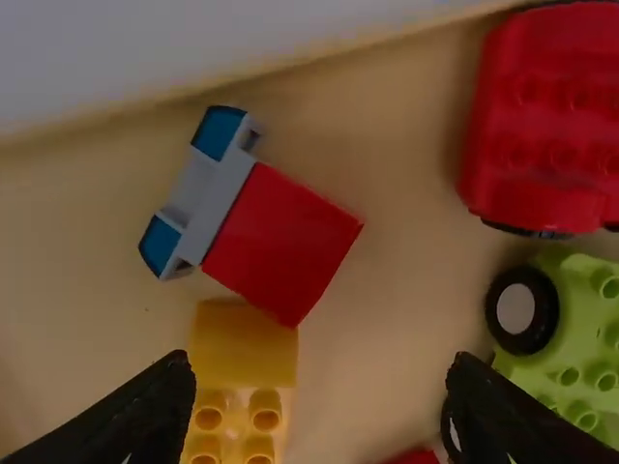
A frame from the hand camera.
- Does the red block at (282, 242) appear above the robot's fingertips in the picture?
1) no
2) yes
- 2
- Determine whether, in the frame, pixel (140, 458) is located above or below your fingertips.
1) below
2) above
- 1
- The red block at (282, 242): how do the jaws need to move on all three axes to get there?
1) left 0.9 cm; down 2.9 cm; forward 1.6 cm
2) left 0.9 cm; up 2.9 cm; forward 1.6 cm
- 2
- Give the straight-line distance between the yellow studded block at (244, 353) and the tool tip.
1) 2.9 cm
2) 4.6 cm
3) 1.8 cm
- 1
